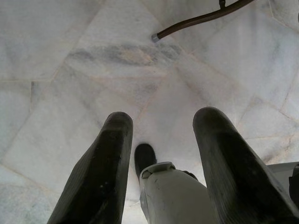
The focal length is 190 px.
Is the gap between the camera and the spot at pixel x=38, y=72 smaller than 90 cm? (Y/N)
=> Y
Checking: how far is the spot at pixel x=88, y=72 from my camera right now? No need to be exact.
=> 64 cm
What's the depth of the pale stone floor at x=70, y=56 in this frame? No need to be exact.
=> 64 cm
